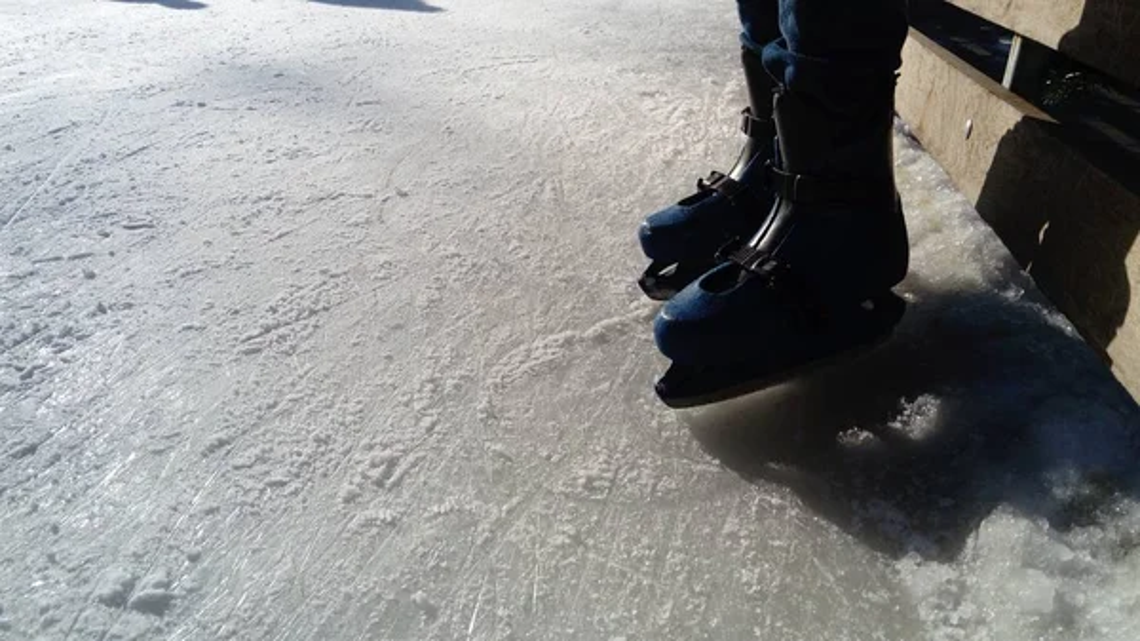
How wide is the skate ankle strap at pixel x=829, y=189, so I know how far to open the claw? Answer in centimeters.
In reality, the skate ankle strap at pixel x=829, y=189 is 2.2 centimeters wide.
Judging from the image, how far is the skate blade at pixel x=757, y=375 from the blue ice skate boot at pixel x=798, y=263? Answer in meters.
In the real scene, the skate blade at pixel x=757, y=375 and the blue ice skate boot at pixel x=798, y=263 are separated by 0.116 meters, point to point.
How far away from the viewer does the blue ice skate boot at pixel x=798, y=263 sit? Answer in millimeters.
From the viewpoint of this photo, the blue ice skate boot at pixel x=798, y=263 is 1011 millimeters away.
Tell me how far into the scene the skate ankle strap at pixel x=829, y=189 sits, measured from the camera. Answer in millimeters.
The skate ankle strap at pixel x=829, y=189 sits 1009 millimeters from the camera.
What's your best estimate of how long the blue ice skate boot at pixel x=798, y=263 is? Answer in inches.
The actual length of the blue ice skate boot at pixel x=798, y=263 is close to 14.1 inches.
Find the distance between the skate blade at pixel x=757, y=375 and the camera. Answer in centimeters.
Seen from the camera, the skate blade at pixel x=757, y=375 lies at a depth of 99.4 centimeters.
